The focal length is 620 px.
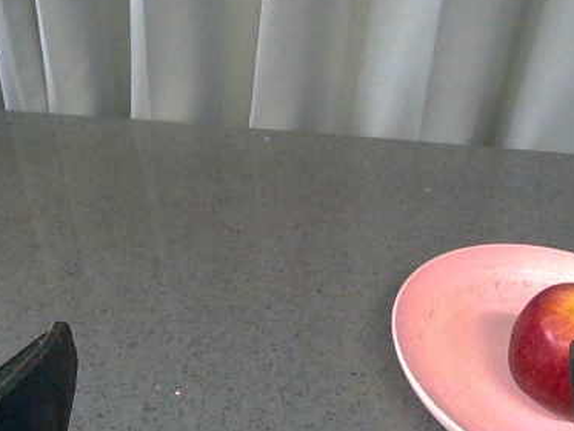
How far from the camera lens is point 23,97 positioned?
775 mm

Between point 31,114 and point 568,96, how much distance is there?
2.170 feet

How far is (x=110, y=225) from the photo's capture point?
572 mm

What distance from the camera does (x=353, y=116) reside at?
755mm

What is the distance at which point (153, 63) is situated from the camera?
2.342 feet

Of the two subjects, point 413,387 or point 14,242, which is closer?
point 413,387

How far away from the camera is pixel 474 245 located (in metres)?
0.559

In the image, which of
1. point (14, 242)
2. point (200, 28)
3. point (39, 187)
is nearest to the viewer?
point (14, 242)

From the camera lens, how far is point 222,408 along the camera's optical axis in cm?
39.1

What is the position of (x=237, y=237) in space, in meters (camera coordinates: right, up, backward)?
(-0.045, -0.020, -0.559)

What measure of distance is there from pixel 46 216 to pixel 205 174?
17.1cm

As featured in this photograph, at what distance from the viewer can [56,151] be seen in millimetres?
708

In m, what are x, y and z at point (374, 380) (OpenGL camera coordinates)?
(0.059, -0.111, -0.415)

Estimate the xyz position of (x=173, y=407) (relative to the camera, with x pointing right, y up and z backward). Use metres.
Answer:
(-0.073, -0.123, -0.390)

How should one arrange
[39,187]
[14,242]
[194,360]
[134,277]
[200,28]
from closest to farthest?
[194,360] → [134,277] → [14,242] → [39,187] → [200,28]

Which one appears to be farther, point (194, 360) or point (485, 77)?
point (485, 77)

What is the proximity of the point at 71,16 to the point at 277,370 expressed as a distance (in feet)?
1.643

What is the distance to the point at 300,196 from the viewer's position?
630mm

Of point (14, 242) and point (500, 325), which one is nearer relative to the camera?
point (500, 325)

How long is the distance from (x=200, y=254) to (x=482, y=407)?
0.854ft

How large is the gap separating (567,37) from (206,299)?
476 mm

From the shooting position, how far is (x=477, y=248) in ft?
1.671

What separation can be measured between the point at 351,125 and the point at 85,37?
0.338 m
